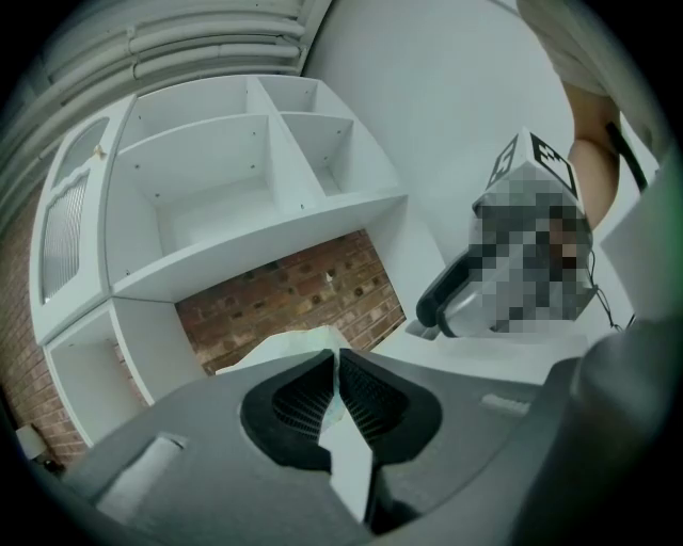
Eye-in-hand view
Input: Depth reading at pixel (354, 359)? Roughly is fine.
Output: 0.09 m
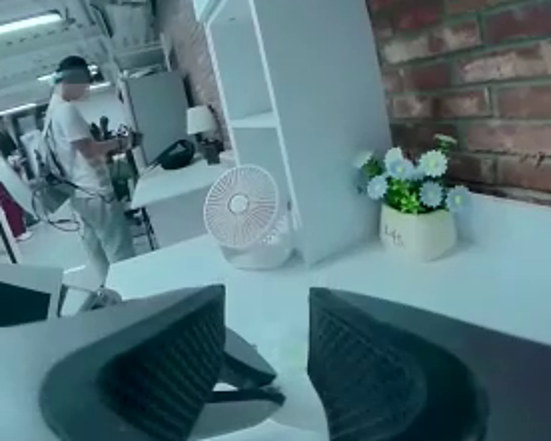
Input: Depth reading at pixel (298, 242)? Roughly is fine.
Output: 0.53 m
